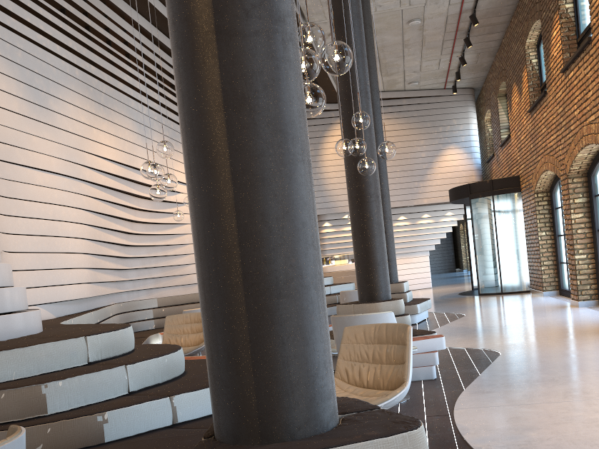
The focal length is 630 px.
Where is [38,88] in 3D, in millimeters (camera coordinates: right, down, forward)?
(-2858, -1482, 7183)

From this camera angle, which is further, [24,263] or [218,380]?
[24,263]

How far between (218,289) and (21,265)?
527cm

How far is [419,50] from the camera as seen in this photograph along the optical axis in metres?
15.9

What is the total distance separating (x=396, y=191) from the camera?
19.5 meters

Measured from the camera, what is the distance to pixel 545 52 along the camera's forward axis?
1152 centimetres

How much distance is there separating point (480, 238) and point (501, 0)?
17.4 ft

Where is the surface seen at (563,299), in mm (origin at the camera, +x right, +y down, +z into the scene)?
(5213, 1472, 12204)

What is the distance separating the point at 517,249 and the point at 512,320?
556 cm

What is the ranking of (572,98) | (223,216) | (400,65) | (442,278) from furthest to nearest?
(442,278) → (400,65) → (572,98) → (223,216)

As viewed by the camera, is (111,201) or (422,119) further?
(422,119)

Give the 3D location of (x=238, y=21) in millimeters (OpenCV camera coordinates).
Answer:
(-161, -540, 1753)

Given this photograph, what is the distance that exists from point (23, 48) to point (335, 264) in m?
14.4

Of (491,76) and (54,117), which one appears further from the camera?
(491,76)

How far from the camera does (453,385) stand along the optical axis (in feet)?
17.8

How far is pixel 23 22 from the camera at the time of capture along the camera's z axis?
7.21 metres

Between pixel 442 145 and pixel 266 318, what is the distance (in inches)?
737

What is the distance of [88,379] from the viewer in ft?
11.1

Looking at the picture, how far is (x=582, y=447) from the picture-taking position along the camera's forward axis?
11.1 feet

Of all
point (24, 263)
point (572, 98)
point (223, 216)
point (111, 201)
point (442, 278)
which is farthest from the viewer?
point (442, 278)

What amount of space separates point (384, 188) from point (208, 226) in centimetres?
985

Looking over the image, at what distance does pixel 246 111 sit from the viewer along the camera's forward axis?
1736mm

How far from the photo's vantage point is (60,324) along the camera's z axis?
534 cm
